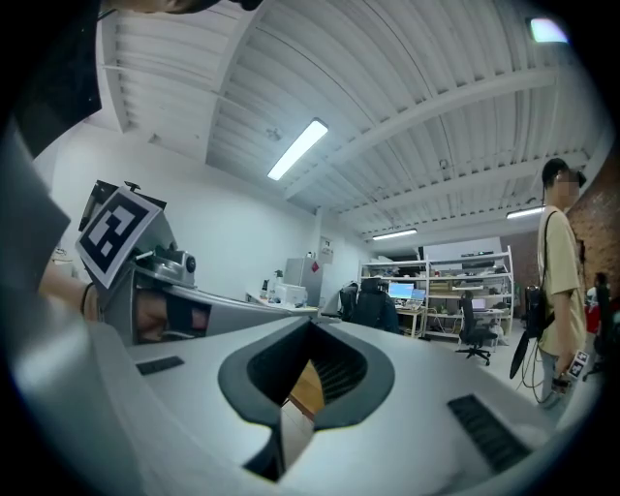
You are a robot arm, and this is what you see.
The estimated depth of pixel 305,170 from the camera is 2.4 m.
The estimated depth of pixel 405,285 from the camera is 2.9 m.
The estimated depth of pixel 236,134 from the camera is 1.7 m.
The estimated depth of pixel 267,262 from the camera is 2.7 m.
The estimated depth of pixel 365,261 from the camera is 4.6 m.
